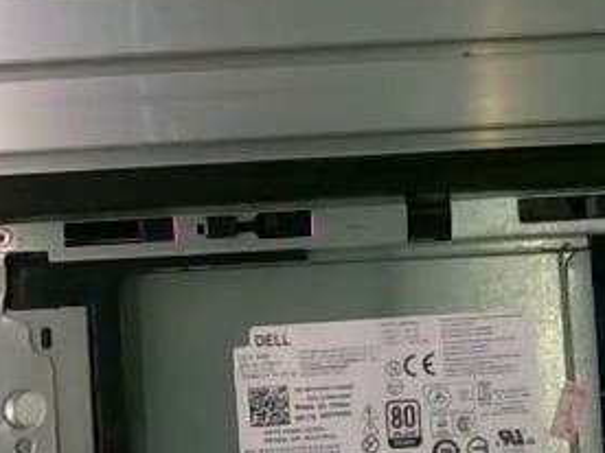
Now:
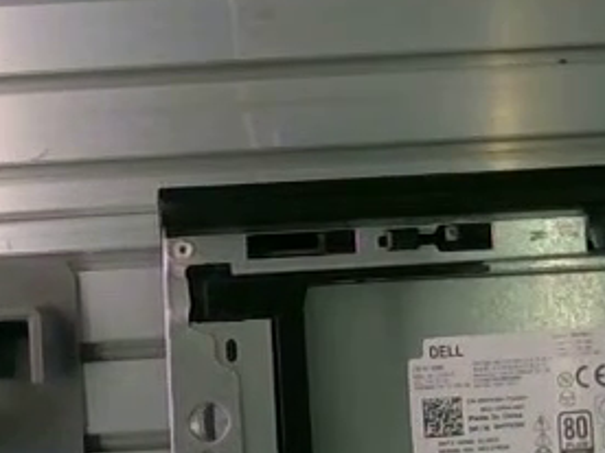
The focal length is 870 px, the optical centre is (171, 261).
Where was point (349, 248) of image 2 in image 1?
[168, 236]
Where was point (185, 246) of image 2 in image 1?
[2, 234]
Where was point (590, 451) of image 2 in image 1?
[418, 441]
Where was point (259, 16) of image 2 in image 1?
[160, 9]
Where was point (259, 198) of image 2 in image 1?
[77, 185]
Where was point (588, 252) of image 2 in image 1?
[411, 240]
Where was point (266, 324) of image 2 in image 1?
[81, 312]
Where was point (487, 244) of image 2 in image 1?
[307, 231]
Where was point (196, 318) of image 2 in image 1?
[11, 306]
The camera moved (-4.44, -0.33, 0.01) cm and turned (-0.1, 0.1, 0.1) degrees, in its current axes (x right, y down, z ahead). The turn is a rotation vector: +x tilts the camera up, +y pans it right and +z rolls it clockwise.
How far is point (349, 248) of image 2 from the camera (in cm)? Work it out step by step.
Match in image 1: (168, 236)
Lens distortion: small
Without the rotation = (168, 236) rotated by (0.1, -0.1, -0.1) degrees = (166, 234)
Parallax in x = 166 − 349 = -183 px
Pixels from centre = 166 − 171 = -5 px
Depth = (focal length × move right − pixels from centre × move ahead) ÷ parallax = (870 × (-4.44) − (-5) × 0.01) ÷ (-183) = (-3862.8 − (-0.05)) ÷ (-183) = -3862.75 ÷ (-183) = 21.1 cm
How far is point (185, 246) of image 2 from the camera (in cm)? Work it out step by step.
Match in image 1: (2, 234)
Lens distortion: small
Without the rotation = (2, 234) rotated by (0.1, -0.1, -0.1) degrees = (0, 233)
Parallax in x = 0 − 185 = -185 px
Pixels from centre = 0 − 171 = -171 px
Depth = (focal length × move right − pixels from centre × move ahead) ÷ parallax = (870 × (-4.44) − (-171) × 0.01) ÷ (-185) = (-3862.8 − (-1.71)) ÷ (-185) = -3861.09 ÷ (-185) = 20.9 cm
